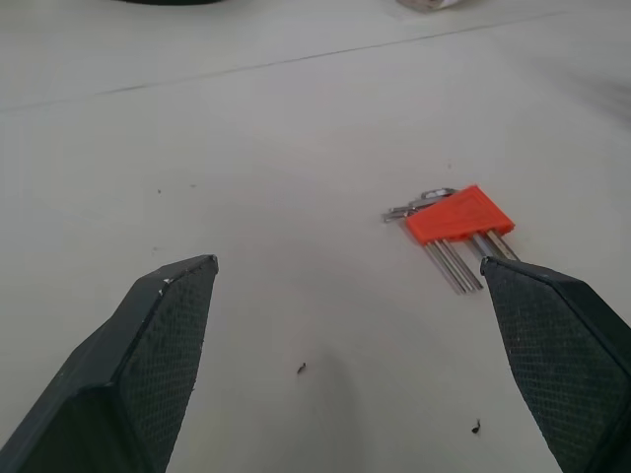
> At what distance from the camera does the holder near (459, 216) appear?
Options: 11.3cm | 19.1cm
19.1cm
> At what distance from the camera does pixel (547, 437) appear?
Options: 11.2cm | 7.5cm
7.5cm
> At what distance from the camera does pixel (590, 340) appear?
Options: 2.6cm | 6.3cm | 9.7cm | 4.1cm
6.3cm
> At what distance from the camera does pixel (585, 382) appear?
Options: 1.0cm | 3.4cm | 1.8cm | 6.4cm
6.4cm
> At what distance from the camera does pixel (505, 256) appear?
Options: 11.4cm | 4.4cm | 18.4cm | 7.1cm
18.4cm
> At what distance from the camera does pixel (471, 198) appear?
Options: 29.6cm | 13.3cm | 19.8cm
19.8cm
